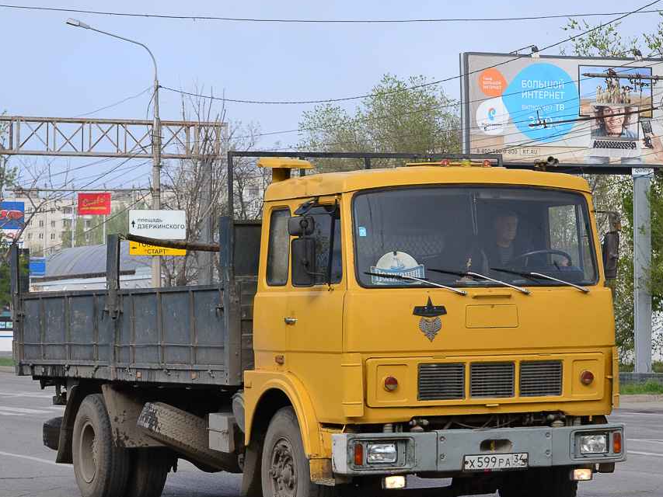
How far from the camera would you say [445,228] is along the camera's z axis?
26.4ft

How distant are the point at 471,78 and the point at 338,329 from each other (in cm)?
2783

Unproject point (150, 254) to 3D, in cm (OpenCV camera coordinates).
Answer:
(-528, 17, 3492)

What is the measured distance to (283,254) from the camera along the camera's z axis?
8573 mm

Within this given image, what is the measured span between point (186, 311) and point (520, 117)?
26.6 meters

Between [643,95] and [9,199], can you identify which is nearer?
[643,95]

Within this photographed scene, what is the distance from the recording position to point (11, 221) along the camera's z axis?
4986 cm

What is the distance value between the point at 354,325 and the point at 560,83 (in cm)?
2888

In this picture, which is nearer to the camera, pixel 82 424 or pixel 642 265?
pixel 82 424

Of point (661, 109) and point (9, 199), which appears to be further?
point (9, 199)

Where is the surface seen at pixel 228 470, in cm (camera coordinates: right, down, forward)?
(-83, 179, 963)

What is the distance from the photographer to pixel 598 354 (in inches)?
321

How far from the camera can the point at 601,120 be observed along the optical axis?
3461 centimetres

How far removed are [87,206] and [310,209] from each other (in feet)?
135

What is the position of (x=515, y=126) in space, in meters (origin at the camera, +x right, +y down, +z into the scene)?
(5.37, -3.57, 34.84)

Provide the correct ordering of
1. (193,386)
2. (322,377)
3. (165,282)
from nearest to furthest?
(322,377), (193,386), (165,282)

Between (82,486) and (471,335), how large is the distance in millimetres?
4912

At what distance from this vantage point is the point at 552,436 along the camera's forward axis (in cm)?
790

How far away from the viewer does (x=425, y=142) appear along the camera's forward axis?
5642 cm

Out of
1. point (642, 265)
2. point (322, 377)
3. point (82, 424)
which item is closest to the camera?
point (322, 377)

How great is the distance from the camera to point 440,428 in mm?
7834

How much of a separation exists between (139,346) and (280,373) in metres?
2.14

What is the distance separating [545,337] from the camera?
7.97m
